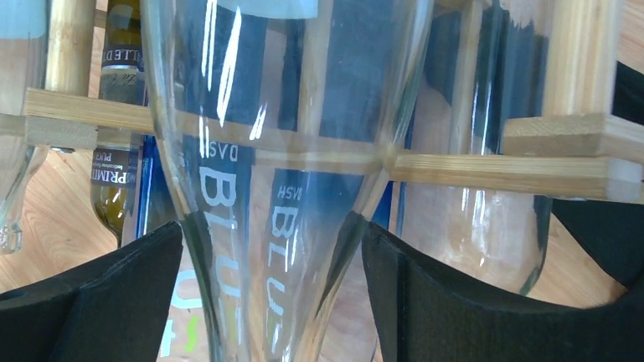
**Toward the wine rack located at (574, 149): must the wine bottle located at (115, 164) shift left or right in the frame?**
right

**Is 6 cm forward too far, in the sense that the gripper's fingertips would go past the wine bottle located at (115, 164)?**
no

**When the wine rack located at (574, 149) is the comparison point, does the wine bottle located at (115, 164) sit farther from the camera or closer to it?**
farther

